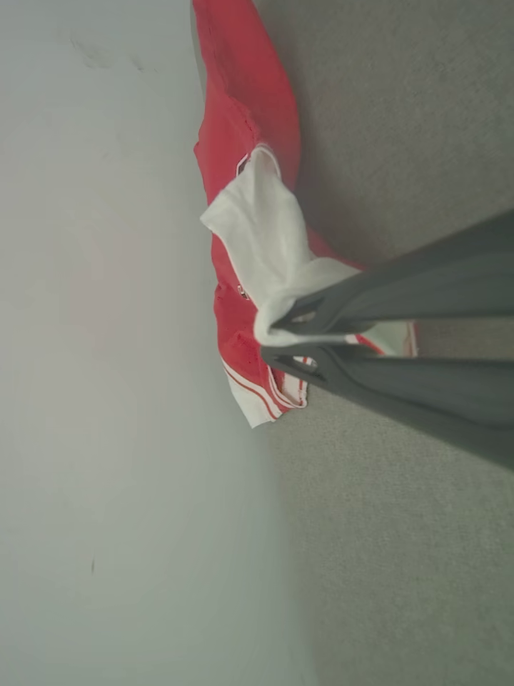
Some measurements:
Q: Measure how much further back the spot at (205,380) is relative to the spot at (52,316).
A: 0.093 m
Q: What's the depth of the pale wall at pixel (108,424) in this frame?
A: 0.455 m
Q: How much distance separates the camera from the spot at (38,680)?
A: 0.351 m
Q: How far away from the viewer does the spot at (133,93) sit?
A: 0.622 m
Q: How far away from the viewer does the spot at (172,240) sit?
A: 0.583 m
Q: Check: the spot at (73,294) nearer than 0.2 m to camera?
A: no
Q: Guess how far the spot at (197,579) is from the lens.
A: 0.464 m
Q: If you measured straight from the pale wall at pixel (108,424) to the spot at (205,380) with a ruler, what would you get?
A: 0.153 m
